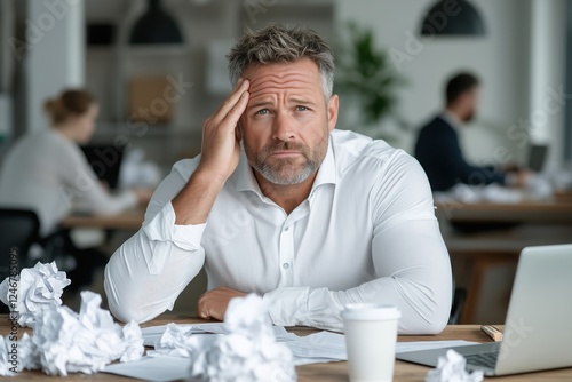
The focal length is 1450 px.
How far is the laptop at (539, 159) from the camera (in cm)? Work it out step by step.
Opposite edges: (538, 144), (538, 172)
Actual size: about 14.4 cm
Apparent size = 172 - 144 = 28 px
Distance = focal length * actual size / apparent size = 1450 * 14.4 / 28 = 745.7 cm
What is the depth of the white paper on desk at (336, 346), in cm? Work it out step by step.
Opposite edges: (291, 349), (475, 342)
Actual size: about 26.0 cm
Apparent size = sqrt((475 - 291)^2 + (349 - 342)^2) = 184 px
Distance = focal length * actual size / apparent size = 1450 * 26.0 / 184 = 204.9 cm
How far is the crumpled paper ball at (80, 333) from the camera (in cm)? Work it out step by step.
Opposite edges: (30, 339), (143, 339)
Actual size: about 14.7 cm
Apparent size = 143 - 30 = 113 px
Distance = focal length * actual size / apparent size = 1450 * 14.7 / 113 = 188.6 cm
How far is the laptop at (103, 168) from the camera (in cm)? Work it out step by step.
Opposite edges: (110, 144), (110, 189)
Actual size: about 16.9 cm
Apparent size = 189 - 144 = 45 px
Distance = focal length * actual size / apparent size = 1450 * 16.9 / 45 = 544.6 cm
